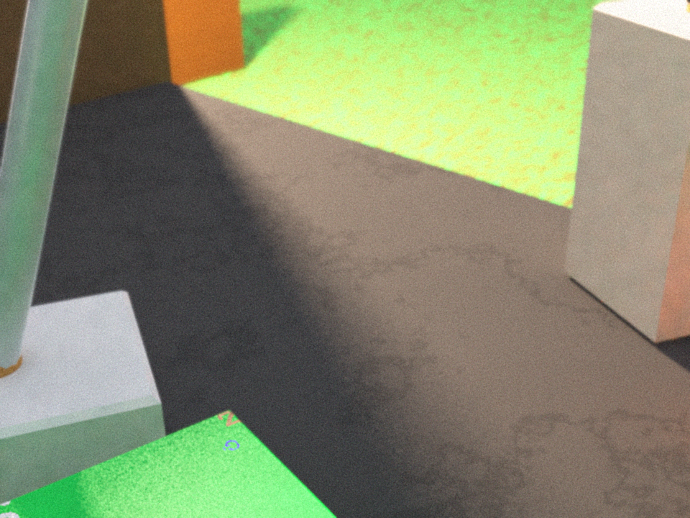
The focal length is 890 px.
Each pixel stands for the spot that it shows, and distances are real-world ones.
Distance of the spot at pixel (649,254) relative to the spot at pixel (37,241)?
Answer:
19.9 cm
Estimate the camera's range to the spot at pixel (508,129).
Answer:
235.9 cm
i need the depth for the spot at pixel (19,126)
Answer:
21.7 cm
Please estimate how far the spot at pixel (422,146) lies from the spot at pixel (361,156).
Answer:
179.3 cm
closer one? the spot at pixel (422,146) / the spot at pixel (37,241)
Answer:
the spot at pixel (37,241)
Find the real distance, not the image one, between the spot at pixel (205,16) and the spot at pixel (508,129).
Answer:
104.1 cm
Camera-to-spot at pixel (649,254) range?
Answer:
30.4 cm
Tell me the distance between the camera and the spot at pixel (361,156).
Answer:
48.4 cm
